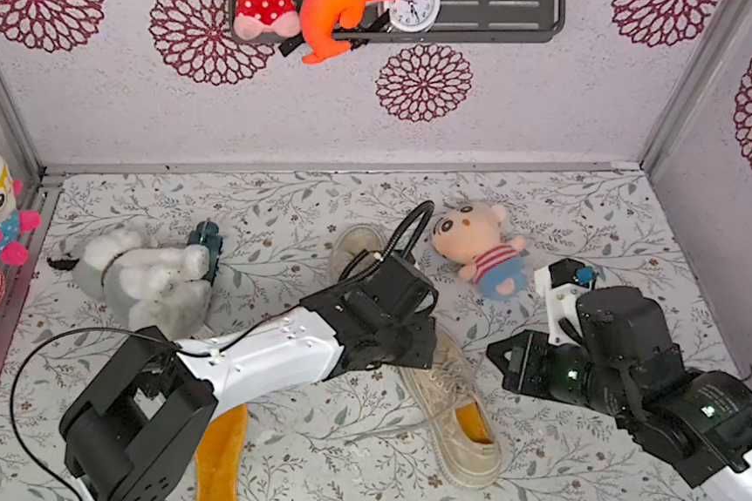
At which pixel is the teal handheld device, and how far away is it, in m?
(206, 233), 1.020 m
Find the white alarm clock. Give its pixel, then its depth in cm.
(418, 10), 91.9 cm
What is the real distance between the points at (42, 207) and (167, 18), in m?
0.437
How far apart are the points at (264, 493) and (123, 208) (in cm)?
57.5
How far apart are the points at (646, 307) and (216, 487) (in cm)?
57.5
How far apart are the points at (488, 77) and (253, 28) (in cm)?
46.0
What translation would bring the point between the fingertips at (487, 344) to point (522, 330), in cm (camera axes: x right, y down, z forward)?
0.9, -3.2, -10.0
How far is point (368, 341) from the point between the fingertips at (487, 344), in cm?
16.7
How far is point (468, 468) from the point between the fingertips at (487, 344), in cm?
18.8
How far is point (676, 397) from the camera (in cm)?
51.5
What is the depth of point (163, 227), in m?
1.152
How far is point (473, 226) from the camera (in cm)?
104.3
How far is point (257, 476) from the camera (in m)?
0.874
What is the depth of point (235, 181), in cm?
122.1
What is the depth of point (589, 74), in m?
1.133
